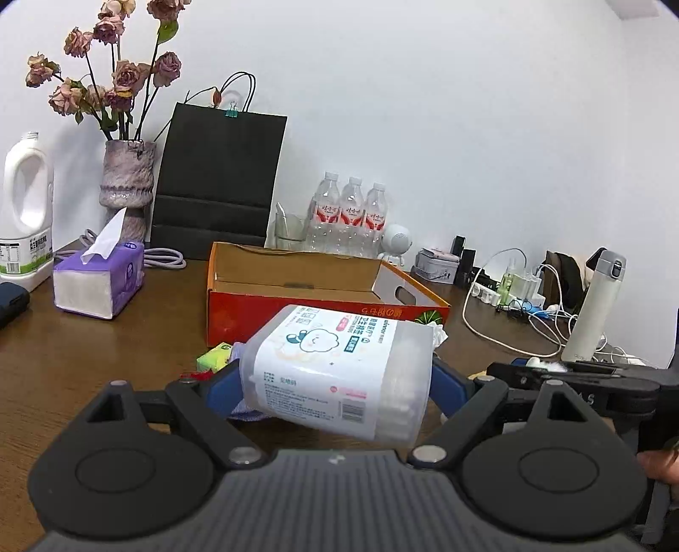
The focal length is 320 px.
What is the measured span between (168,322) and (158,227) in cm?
31.4

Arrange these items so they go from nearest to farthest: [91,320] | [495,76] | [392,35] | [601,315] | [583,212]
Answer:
[91,320] → [601,315] → [392,35] → [495,76] → [583,212]

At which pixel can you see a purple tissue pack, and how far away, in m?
(100,280), 0.309 m

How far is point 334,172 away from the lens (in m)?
0.77

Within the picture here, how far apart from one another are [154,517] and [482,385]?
10.5 centimetres

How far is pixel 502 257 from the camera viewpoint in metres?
1.01

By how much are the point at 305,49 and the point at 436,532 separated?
87.1 cm

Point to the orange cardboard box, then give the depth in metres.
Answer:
(238,314), 0.336 metres

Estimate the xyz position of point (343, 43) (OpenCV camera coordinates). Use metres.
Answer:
(0.013, -0.622, 0.646)

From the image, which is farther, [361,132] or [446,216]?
[446,216]

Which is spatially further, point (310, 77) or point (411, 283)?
point (310, 77)

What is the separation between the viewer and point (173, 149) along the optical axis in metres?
0.55

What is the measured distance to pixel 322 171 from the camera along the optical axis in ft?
2.51

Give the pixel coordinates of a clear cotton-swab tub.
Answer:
(340, 357)

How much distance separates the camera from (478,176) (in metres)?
0.88

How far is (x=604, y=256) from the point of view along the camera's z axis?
0.43 m

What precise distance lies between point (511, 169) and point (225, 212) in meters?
0.89

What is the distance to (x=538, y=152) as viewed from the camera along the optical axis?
900 millimetres

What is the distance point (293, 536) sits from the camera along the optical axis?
0.124 ft

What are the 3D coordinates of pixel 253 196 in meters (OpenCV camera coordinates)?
(-0.180, -0.184, 0.633)

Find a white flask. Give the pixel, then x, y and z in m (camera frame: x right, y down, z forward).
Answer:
(594, 306), at (0.469, 0.040, 0.441)

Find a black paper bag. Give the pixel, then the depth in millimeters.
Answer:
(221,183), 605 millimeters
